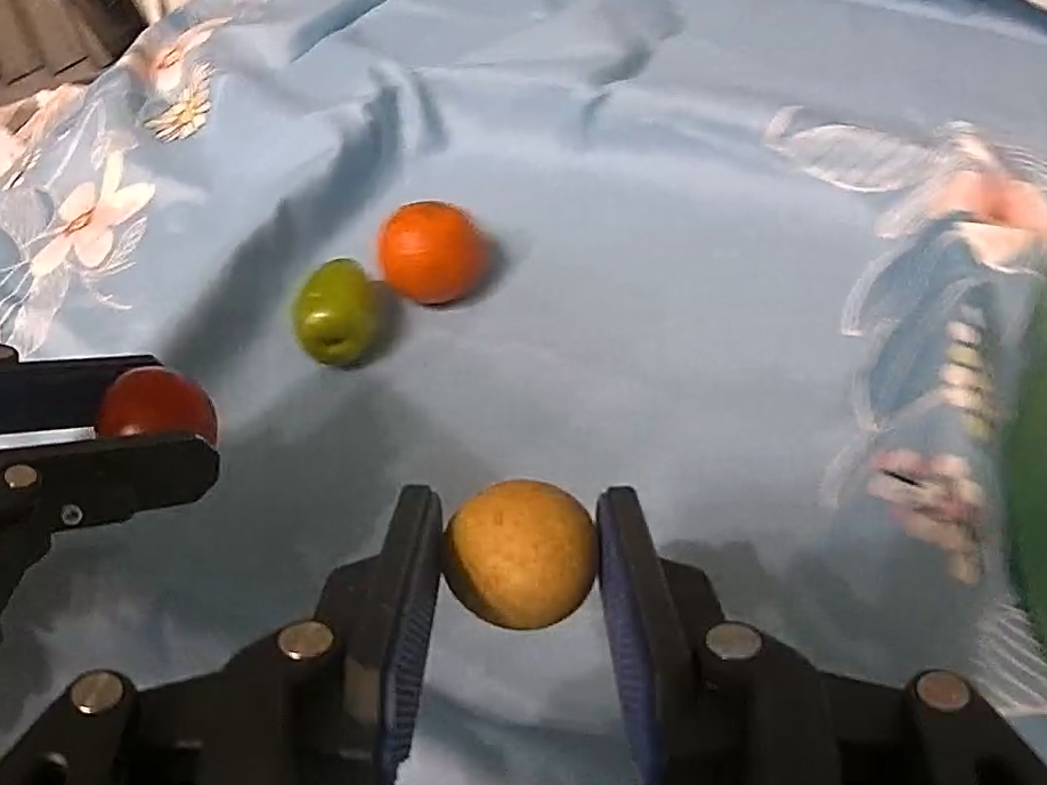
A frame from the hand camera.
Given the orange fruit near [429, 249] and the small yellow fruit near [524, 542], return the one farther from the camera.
The orange fruit
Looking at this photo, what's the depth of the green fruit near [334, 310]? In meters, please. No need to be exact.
0.25 meters
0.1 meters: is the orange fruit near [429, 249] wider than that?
Nope
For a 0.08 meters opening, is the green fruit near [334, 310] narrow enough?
Yep
